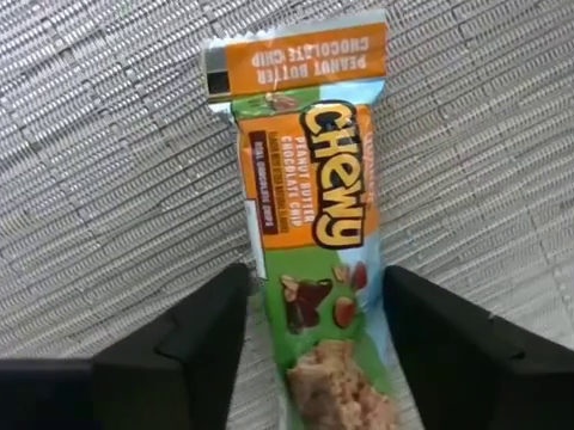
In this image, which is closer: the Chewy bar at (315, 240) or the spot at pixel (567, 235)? the Chewy bar at (315, 240)
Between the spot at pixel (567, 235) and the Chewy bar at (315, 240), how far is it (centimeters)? 8.0 cm
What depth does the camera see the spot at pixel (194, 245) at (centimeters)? 10.7 cm
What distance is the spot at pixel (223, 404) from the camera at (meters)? 0.081 m
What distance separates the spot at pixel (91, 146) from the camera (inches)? 3.9 in
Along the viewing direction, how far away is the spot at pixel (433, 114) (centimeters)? 10.4 cm
